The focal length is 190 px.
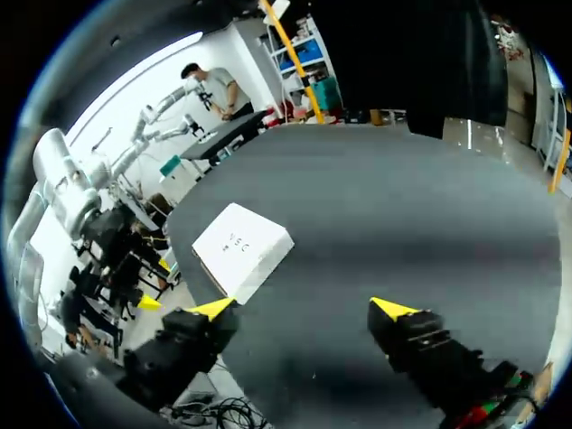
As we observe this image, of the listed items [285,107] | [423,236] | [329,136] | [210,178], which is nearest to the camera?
[423,236]

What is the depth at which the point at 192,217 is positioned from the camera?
605mm

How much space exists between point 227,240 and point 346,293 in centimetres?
24.5

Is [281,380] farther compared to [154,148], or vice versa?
[154,148]

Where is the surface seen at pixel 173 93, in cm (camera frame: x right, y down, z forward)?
(-83.2, -88.9, 98.2)

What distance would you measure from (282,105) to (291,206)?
142.70 inches

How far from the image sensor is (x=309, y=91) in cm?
102.9

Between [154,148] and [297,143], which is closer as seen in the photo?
[297,143]

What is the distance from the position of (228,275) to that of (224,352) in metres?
0.134

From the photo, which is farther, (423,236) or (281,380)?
(423,236)

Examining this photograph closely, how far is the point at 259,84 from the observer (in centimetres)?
301.2

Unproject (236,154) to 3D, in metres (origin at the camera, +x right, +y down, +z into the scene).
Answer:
(-0.239, -0.286, 0.855)

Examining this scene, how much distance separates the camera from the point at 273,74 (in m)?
2.914

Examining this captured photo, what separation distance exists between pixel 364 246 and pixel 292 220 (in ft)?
0.516

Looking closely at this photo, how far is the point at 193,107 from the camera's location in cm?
244.1

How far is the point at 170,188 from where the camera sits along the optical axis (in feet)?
8.467

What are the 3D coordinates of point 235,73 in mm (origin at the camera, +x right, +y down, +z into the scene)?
(-997, -2654, 2738)

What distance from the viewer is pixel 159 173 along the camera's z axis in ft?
7.969

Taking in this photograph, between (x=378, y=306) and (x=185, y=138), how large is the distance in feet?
10.530

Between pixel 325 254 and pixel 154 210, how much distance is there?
2123mm

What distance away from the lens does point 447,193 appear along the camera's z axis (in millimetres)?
260

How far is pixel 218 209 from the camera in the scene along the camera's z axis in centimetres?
55.2

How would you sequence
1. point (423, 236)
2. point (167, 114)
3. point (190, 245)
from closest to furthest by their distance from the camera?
1. point (423, 236)
2. point (190, 245)
3. point (167, 114)
